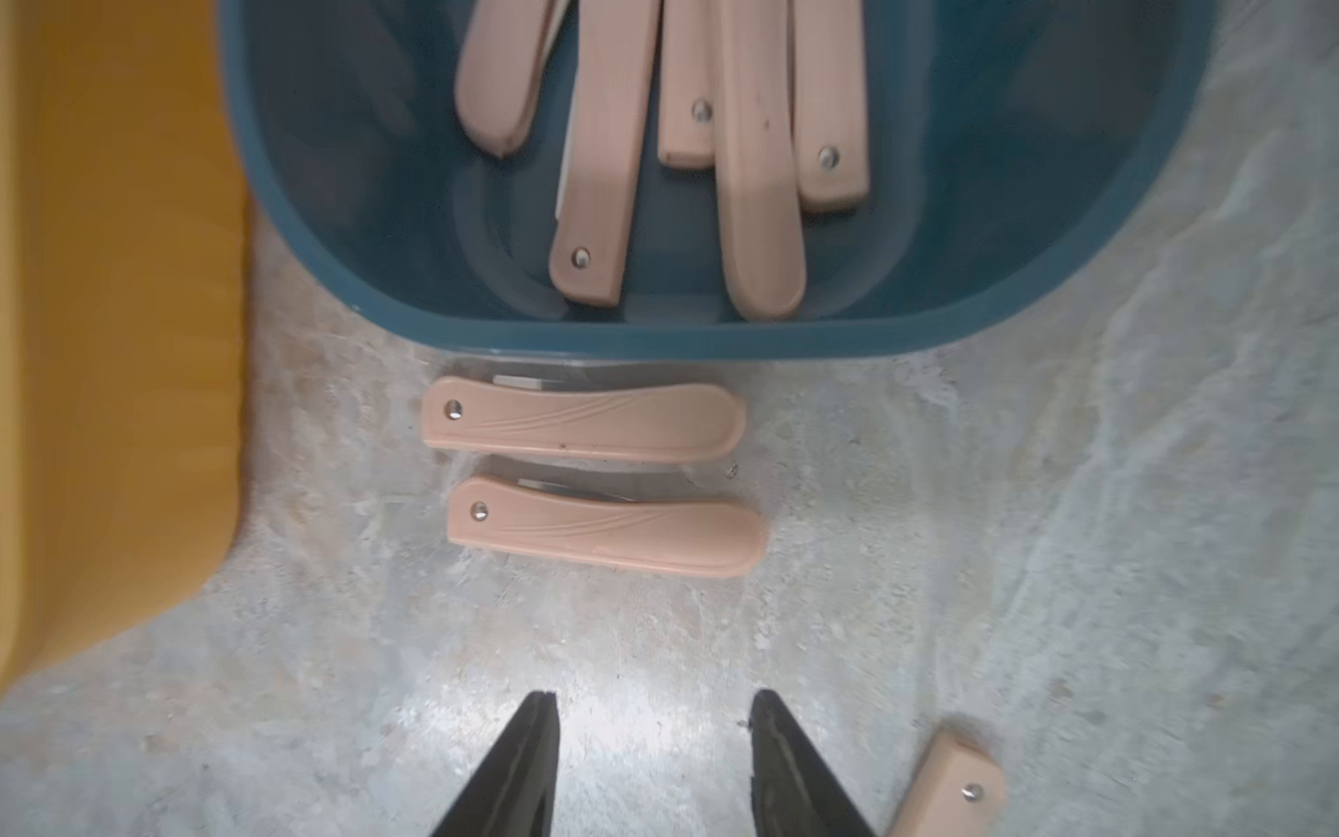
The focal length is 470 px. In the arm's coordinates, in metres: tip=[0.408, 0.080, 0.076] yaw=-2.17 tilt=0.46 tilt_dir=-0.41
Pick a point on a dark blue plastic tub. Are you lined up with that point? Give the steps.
Dark blue plastic tub: at (326, 239)
Going straight down, the gripper lands at: (670, 599)
Gap right in the image ~ -0.063 m
Gap up in the image ~ 0.087 m
Image right, in the arm's axes = (cos(yaw), sin(yaw)) = (cos(-2.17), sin(-2.17)) = (-0.564, -0.826)
Image up, in the arm's axes = (-sin(yaw), cos(yaw)) = (0.826, -0.564)
Move = gap right * image right + gap up * image up = -0.063 * (-0.564, -0.826) + 0.087 * (0.826, -0.564) = (0.107, 0.003) m
New position = tip + move = (0.408, 0.080) + (0.107, 0.003) = (0.515, 0.083) m
Distance to move = sqrt(0.107**2 + 0.003**2) = 0.107 m
Lined up (within 0.02 m)? 0.107 >= 0.02, so no
